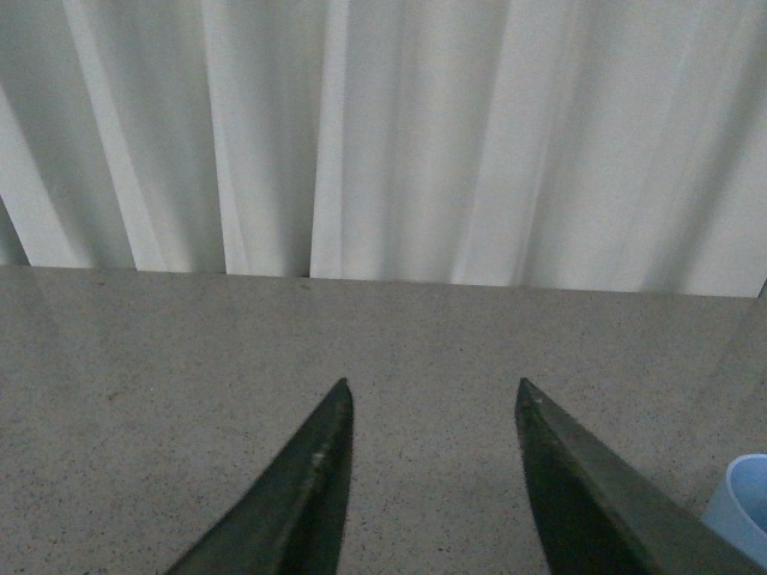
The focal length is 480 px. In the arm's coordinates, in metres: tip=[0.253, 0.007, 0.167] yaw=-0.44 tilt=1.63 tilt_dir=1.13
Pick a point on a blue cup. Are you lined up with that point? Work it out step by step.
Blue cup: pixel (736, 514)
Where the gripper would land if lowered vertically: below the image
Error right in the image ≈ 0.215 m
Error up in the image ≈ 0.118 m
Image right, in the arm's axes = (cos(yaw), sin(yaw)) = (cos(-0.44), sin(-0.44)) = (0.905, -0.426)
Image up, in the arm's axes = (-sin(yaw), cos(yaw)) = (0.426, 0.905)
Move = error right · image right + error up · image up = 0.215 · (0.905, -0.426) + 0.118 · (0.426, 0.905) = (0.245, 0.015) m
Target = tip + move = (0.253, 0.007) + (0.245, 0.015) = (0.498, 0.022) m
Distance to move = √(0.245² + 0.015²) = 0.245 m
Lined up (within 0.02 m)? 0.245 ≥ 0.02, so no
